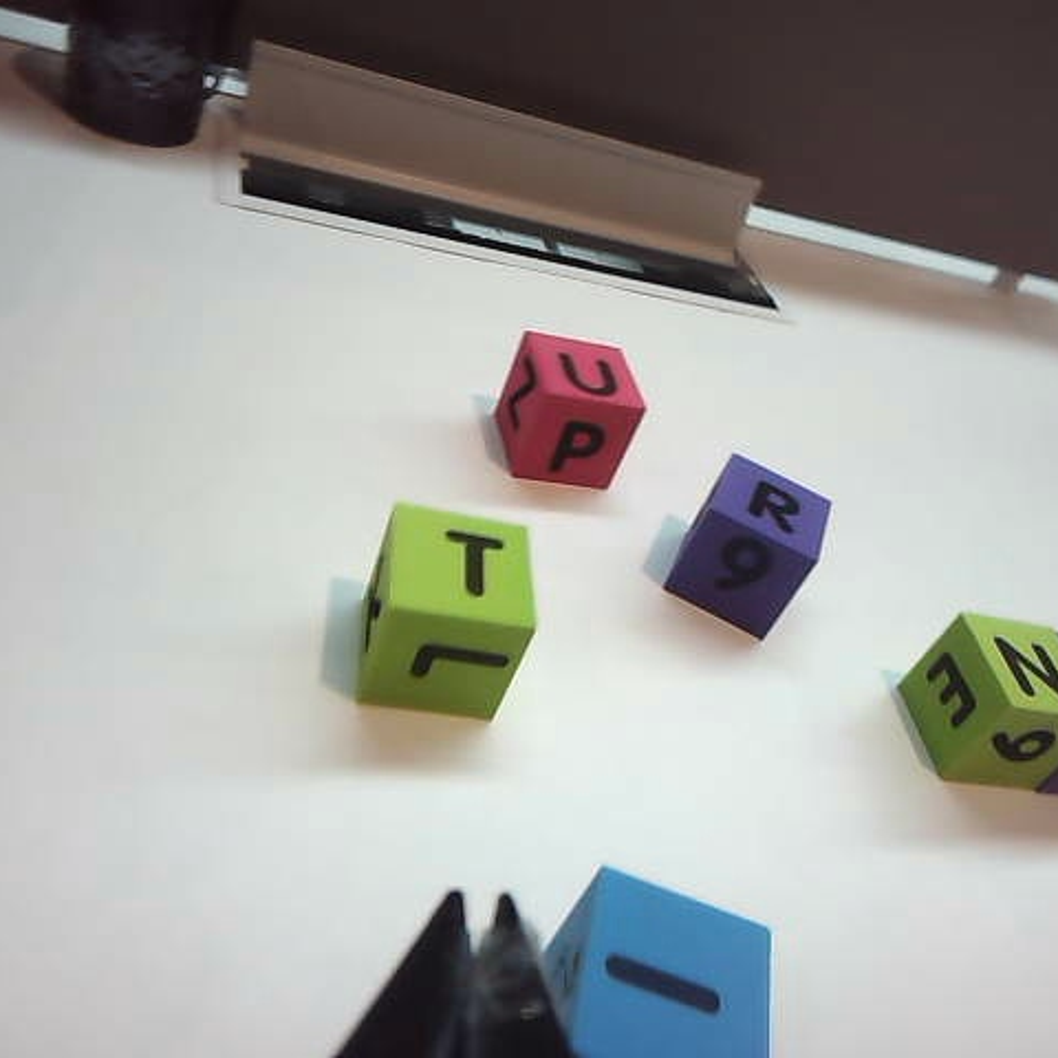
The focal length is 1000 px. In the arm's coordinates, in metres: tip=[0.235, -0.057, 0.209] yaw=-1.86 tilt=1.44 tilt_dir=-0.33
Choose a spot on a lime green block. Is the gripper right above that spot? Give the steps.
Lime green block: at (450, 600)
Spot straight below the gripper: below the image
Gap right in the image: about 0.005 m
Gap up in the image: about 0.194 m
Image right, in the arm's axes = (cos(yaw), sin(yaw)) = (cos(-1.86), sin(-1.86)) = (-0.285, -0.958)
Image up, in the arm's axes = (-sin(yaw), cos(yaw)) = (0.958, -0.285)
Move = gap right * image right + gap up * image up = 0.005 * (-0.285, -0.958) + 0.194 * (0.958, -0.285) = (0.184, -0.060) m
Goal = tip + move = (0.235, -0.057) + (0.184, -0.060) = (0.419, -0.117) m
Distance to move = sqrt(0.184^2 + (-0.060)^2) = 0.194 m
Lined up (within 0.02 m)? 0.194 >= 0.02, so no
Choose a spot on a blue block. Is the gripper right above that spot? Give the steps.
Blue block: at (660, 975)
Spot straight below the gripper: below the image
Gap right in the image: about 0.074 m
Gap up in the image: about 0.085 m
Image right, in the arm's axes = (cos(yaw), sin(yaw)) = (cos(-1.86), sin(-1.86)) = (-0.285, -0.958)
Image up, in the arm's axes = (-sin(yaw), cos(yaw)) = (0.958, -0.285)
Move = gap right * image right + gap up * image up = 0.074 * (-0.285, -0.958) + 0.085 * (0.958, -0.285) = (0.060, -0.095) m
Goal = tip + move = (0.235, -0.057) + (0.060, -0.095) = (0.295, -0.152) m
Distance to move = sqrt(0.060^2 + (-0.095)^2) = 0.112 m
Lined up (within 0.02 m)? 0.112 >= 0.02, so no
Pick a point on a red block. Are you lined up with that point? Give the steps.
Red block: at (571, 406)
Spot straight below the gripper: below the image
Gap right in the image: about 0.044 m
Gap up in the image: about 0.341 m
Image right, in the arm's axes = (cos(yaw), sin(yaw)) = (cos(-1.86), sin(-1.86)) = (-0.285, -0.958)
Image up, in the arm's axes = (-sin(yaw), cos(yaw)) = (0.958, -0.285)
Move = gap right * image right + gap up * image up = 0.044 * (-0.285, -0.958) + 0.341 * (0.958, -0.285) = (0.314, -0.139) m
Goal = tip + move = (0.235, -0.057) + (0.314, -0.139) = (0.549, -0.196) m
Distance to move = sqrt(0.314^2 + (-0.139)^2) = 0.343 m
Lined up (within 0.02 m)? 0.343 >= 0.02, so no
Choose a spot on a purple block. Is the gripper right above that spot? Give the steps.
Purple block: at (748, 552)
Spot straight below the gripper: below the image
Gap right in the image: about 0.127 m
Gap up in the image: about 0.282 m
Image right, in the arm's axes = (cos(yaw), sin(yaw)) = (cos(-1.86), sin(-1.86)) = (-0.285, -0.958)
Image up, in the arm's axes = (-sin(yaw), cos(yaw)) = (0.958, -0.285)
Move = gap right * image right + gap up * image up = 0.127 * (-0.285, -0.958) + 0.282 * (0.958, -0.285) = (0.234, -0.202) m
Goal = tip + move = (0.235, -0.057) + (0.234, -0.202) = (0.469, -0.259) m
Distance to move = sqrt(0.234^2 + (-0.202)^2) = 0.309 m
Lined up (within 0.02 m)? 0.309 >= 0.02, so no
